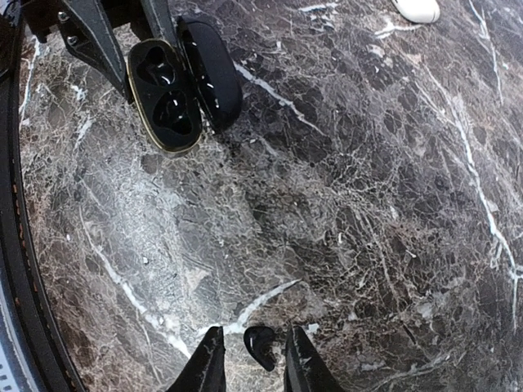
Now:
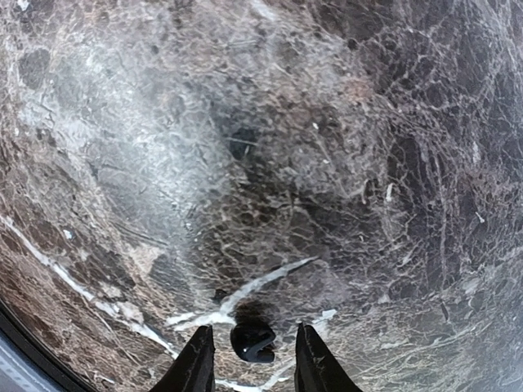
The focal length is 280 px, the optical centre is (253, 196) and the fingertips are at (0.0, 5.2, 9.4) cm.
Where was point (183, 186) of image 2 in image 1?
[227, 233]
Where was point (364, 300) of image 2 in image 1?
[338, 316]
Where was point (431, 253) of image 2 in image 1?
[379, 279]
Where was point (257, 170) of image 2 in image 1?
[266, 225]
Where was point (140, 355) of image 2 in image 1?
[165, 371]
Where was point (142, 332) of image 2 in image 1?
[175, 344]
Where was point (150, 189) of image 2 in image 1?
[208, 234]
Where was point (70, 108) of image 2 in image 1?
[170, 187]
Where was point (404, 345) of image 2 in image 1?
[382, 368]
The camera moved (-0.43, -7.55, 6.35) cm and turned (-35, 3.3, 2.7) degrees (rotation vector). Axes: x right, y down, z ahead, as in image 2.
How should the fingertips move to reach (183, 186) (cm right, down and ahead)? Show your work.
Same point in image 1: (227, 233)
Lens distortion: small
With the camera's turn undone = (227, 233) rotated by (35, -3.3, -2.7) degrees = (204, 52)
Shift in y = 52 - 186 = -134 px
Pixels from centre = 52 - 196 = -144 px
Depth = (focal length * move down - pixels from centre * move ahead) / shift = (280 * (-7.55) - (-144) * 6.35) / (-134) = (-2114 - (-914.4)) / (-134) = -1199.6 / (-134) = 9.0 cm
Right of the camera = (x - centre x) * depth / focal length = (183 - 253) * 9.0 / 280 = -2.2 cm
Down from the camera = (y - centre y) * depth / focal length = (186 - 196) * 9.0 / 280 = -0.3 cm
From the fingertips = (right, down, depth) - fingertips = (-2.2, -0.3, 9.0) - (0.0, 5.2, 9.4) = (-2.2, -5.5, -0.4) cm
Between the fingers? no
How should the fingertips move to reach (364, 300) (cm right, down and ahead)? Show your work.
Same point in image 1: (338, 316)
Lens distortion: large, but it mostly cancels out here
With the camera's turn undone = (338, 316) rotated by (35, -3.3, -2.7) degrees = (317, 134)
Shift in y = 134 - 300 = -166 px
Pixels from centre = 134 - 196 = -62 px
Depth = (focal length * move down - pixels from centre * move ahead) / shift = (280 * (-7.55) - (-62) * 6.35) / (-166) = (-2114 - (-393.7)) / (-166) = -1720.3 / (-166) = 10.4 cm
Right of the camera: about 4.6 cm
Down from the camera: about 4.3 cm
From the fingertips = (right, down, depth) - fingertips = (4.6, 4.3, 10.4) - (0.0, 5.2, 9.4) = (4.6, -0.9, 1.0) cm
Between the fingers? maybe
